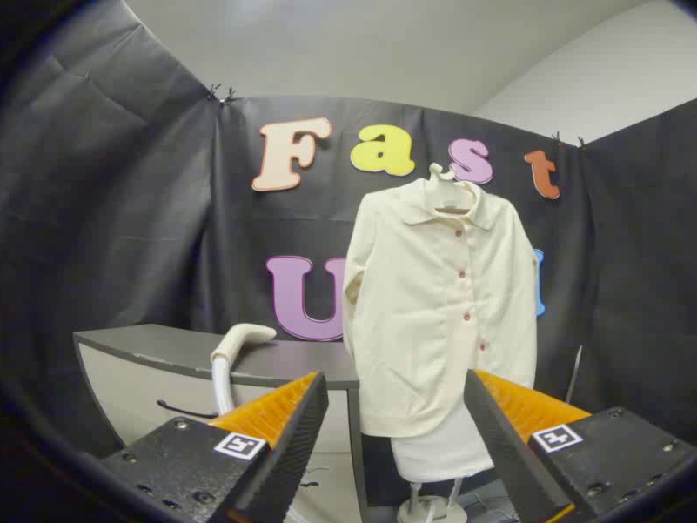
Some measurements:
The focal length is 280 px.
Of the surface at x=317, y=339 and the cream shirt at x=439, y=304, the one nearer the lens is the cream shirt at x=439, y=304.
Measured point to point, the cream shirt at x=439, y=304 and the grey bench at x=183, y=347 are 20 inches apart.
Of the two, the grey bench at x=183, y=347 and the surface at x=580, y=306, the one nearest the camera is the grey bench at x=183, y=347.
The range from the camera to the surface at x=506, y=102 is 68 inches.
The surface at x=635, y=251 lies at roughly 28 inches from the camera.
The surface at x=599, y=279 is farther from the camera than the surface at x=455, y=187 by 11 inches.
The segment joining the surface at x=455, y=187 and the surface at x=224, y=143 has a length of 33 inches.
